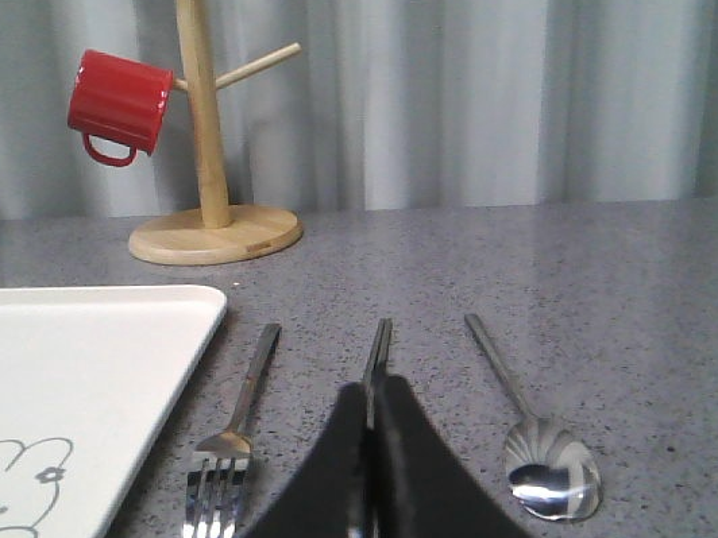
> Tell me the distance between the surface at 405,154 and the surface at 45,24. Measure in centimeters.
36.9 cm
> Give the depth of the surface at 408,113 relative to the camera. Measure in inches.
25.1 in
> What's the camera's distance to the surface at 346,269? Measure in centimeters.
51.2 cm
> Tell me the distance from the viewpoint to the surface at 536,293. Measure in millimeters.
456 mm
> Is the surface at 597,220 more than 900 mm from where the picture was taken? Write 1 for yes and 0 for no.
0
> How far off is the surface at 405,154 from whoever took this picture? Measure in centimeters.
65.1 cm
